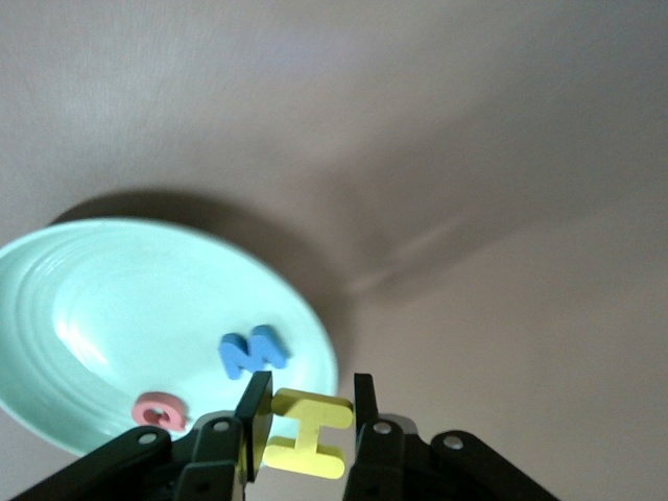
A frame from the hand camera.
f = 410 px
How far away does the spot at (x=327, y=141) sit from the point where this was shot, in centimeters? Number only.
18.5

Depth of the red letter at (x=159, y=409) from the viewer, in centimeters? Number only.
27.2

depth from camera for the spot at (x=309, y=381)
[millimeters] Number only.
246

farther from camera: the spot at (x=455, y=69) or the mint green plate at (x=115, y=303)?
mint green plate at (x=115, y=303)

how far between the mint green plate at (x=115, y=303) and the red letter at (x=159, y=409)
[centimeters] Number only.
9.0

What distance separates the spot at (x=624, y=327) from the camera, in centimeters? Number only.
25.1

